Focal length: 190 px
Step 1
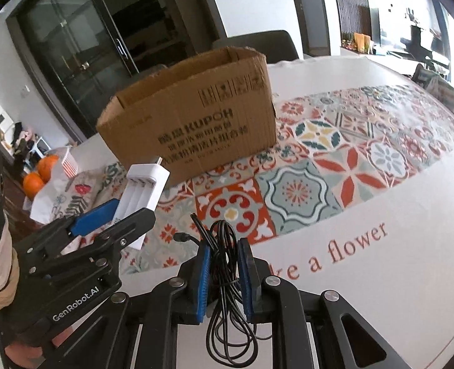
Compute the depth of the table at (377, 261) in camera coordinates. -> approximately 15.8 cm
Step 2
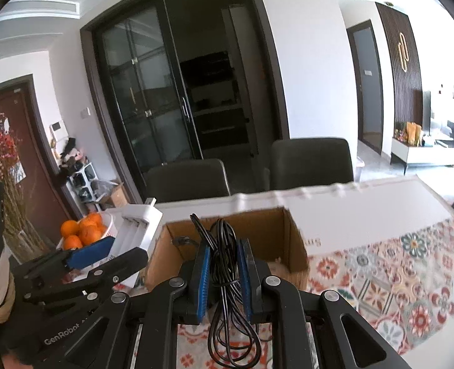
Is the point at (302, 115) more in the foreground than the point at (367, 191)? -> no
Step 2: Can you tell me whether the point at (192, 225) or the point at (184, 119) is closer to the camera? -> the point at (192, 225)
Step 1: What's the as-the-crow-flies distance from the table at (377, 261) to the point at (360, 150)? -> approximately 18.1 cm
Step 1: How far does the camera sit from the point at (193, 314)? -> approximately 6.1 cm
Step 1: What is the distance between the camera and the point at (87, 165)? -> approximately 47.6 cm
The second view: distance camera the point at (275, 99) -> approximately 133.5 cm
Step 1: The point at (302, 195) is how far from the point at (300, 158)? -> approximately 6.9 cm
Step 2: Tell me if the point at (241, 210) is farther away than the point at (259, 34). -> no
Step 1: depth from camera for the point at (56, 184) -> approximately 28.6 cm
